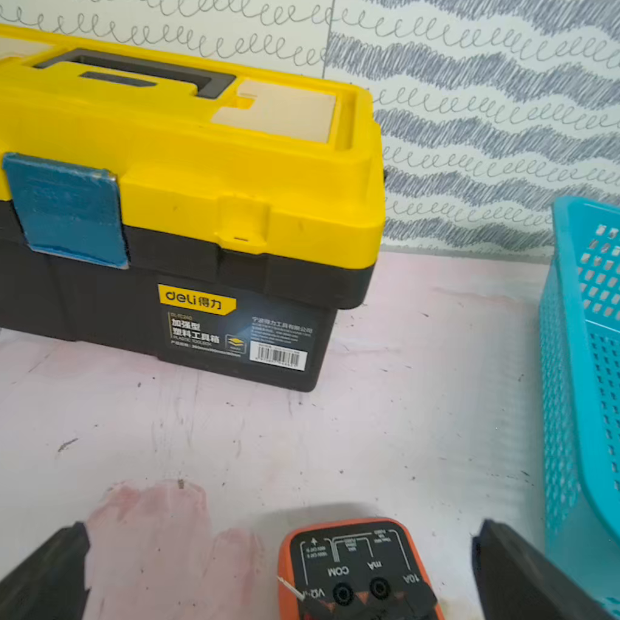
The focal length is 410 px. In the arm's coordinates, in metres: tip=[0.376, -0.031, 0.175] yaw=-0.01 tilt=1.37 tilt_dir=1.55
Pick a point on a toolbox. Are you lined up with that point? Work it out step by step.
Toolbox: at (86, 153)
Spot straight below the gripper: below the image
Offset right in the image ≈ -0.109 m
Offset up in the image ≈ 0.184 m
Image right, in the arm's axes = (cos(yaw), sin(yaw)) = (cos(-0.01), sin(-0.01)) = (1.000, -0.010)
Image up, in the arm's axes = (-sin(yaw), cos(yaw)) = (0.010, 1.000)
Move = offset right · image right + offset up · image up = -0.109 · (1.000, -0.010) + 0.184 · (0.010, 1.000) = (-0.107, 0.185) m
Goal = tip + move = (0.376, -0.031) + (-0.107, 0.185) = (0.269, 0.154) m
Length of the move = √((-0.107)² + 0.185²) = 0.214 m
Lined up (within 0.02 m)? 0.214 ≥ 0.02, so no
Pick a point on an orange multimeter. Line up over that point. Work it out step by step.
Orange multimeter: at (357, 594)
Spot straight below the gripper: below the image
Offset right in the image ≈ 0.045 m
Offset up in the image ≈ 0.035 m
Image right, in the arm's axes = (cos(yaw), sin(yaw)) = (cos(-0.01), sin(-0.01)) = (1.000, -0.010)
Image up, in the arm's axes = (-sin(yaw), cos(yaw)) = (0.010, 1.000)
Move = offset right · image right + offset up · image up = 0.045 · (1.000, -0.010) + 0.035 · (0.010, 1.000) = (0.045, 0.035) m
Goal = tip + move = (0.376, -0.031) + (0.045, 0.035) = (0.421, 0.004) m
Length of the move = √(0.045² + 0.035²) = 0.057 m
Already lined up (within 0.02 m)? 0.057 ≥ 0.02, so no
